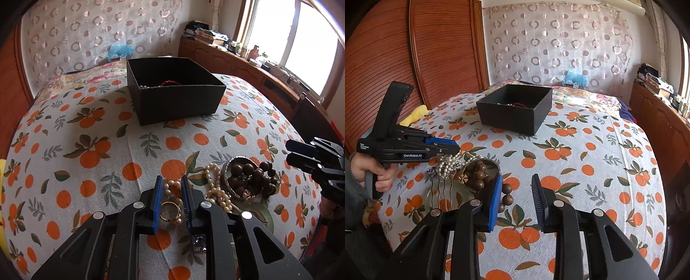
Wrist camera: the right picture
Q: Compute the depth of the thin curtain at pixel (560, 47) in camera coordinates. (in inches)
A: 58.2in
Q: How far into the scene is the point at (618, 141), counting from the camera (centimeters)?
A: 21.6cm
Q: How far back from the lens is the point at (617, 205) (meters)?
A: 0.126m
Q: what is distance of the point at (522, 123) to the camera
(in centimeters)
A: 23.7cm
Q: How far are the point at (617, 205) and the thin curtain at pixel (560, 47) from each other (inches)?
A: 82.4in
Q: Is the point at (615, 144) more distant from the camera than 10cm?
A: Yes
